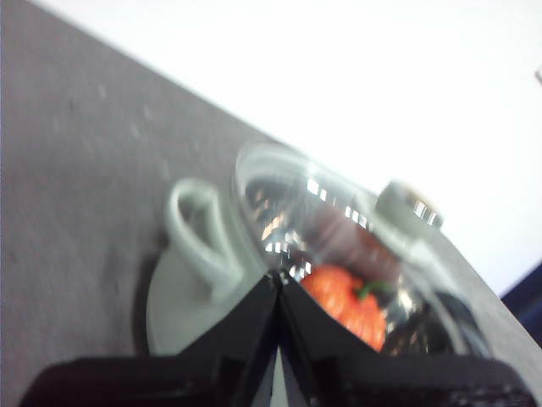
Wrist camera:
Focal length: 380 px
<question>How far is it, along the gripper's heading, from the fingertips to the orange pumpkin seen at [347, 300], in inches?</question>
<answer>5 inches.</answer>
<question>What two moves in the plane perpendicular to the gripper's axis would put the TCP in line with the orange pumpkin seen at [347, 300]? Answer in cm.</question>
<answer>Right: 5 centimeters, down: 10 centimeters.</answer>
